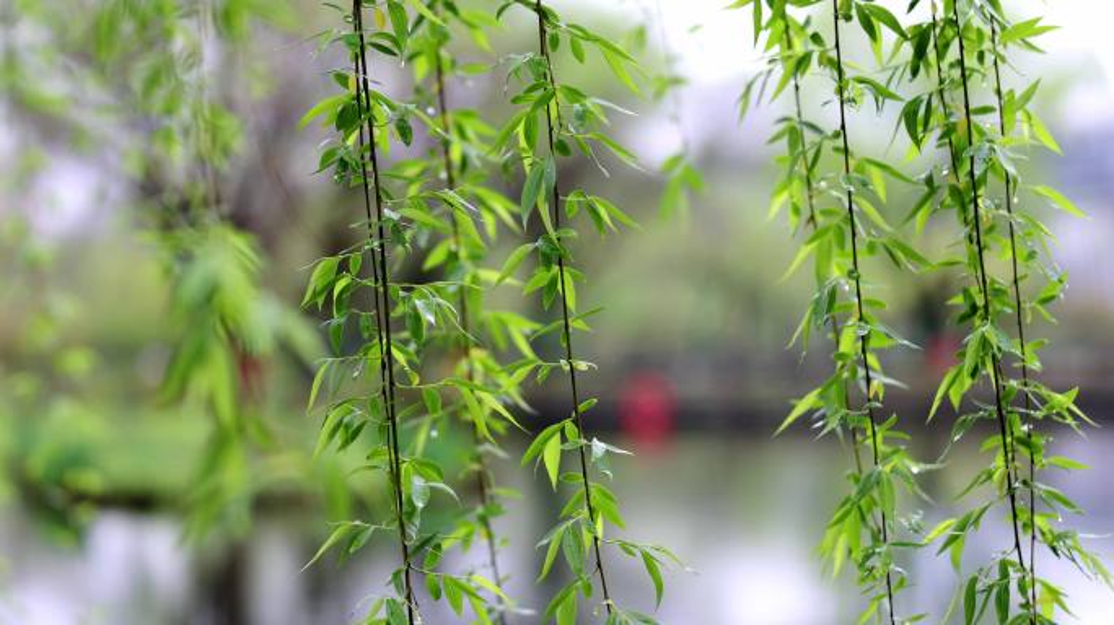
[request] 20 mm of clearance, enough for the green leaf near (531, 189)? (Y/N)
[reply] Y
